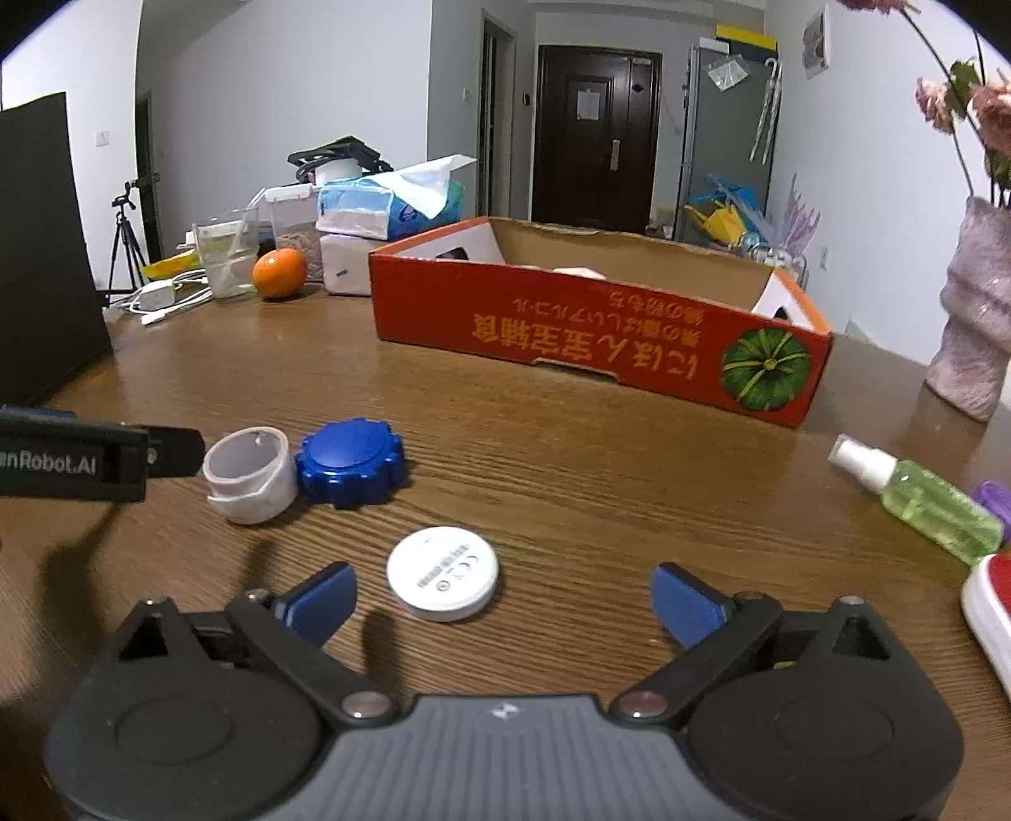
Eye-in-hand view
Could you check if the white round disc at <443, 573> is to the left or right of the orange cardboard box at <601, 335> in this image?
left

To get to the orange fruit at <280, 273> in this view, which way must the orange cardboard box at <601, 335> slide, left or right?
left

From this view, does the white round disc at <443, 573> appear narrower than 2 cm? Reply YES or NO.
NO

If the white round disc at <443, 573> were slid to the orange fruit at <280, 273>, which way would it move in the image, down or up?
up

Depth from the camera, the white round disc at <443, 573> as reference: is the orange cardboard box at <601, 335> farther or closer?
farther

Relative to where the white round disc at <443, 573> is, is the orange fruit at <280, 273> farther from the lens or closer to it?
farther

